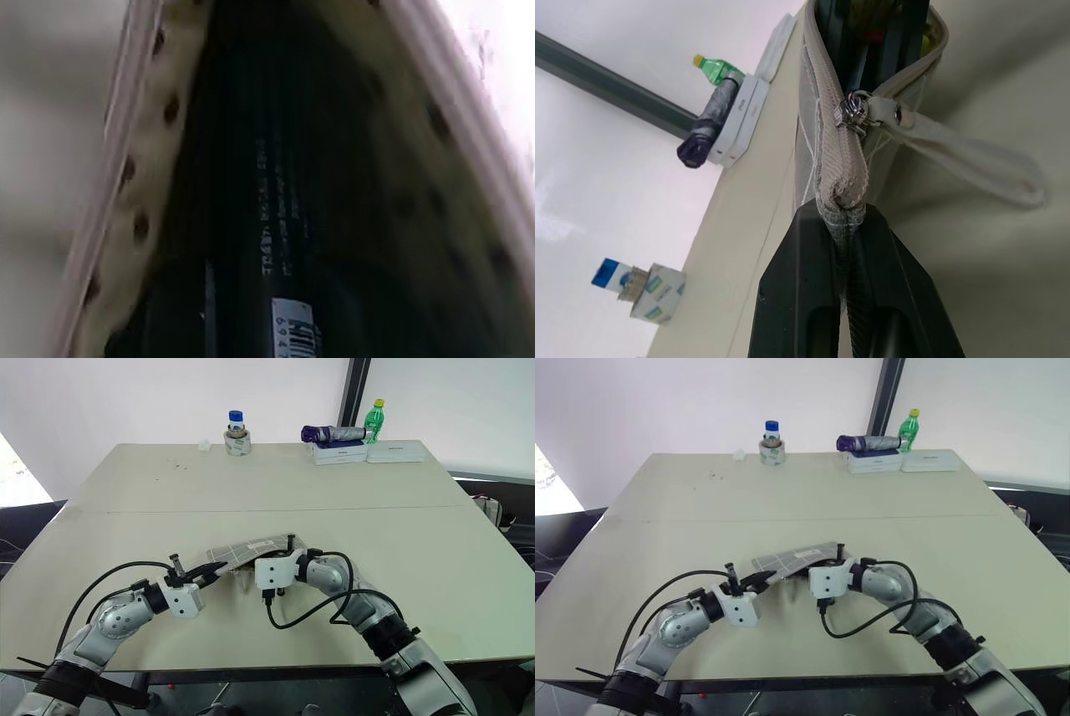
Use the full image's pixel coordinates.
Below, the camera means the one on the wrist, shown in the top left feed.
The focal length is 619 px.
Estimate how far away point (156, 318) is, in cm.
7.3
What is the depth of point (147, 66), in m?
0.069
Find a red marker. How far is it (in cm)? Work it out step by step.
Location: (279, 324)
Opposite edges: (214, 317), (318, 312)
Size in pixels = √((318 − 214)² + (317 − 312)²) = 104 px
True size ≈ 1.3 cm
Depth = focal length × true size ÷ size in pixels = 619 × 1.3 ÷ 104 = 7.7 cm
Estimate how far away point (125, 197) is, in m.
0.073
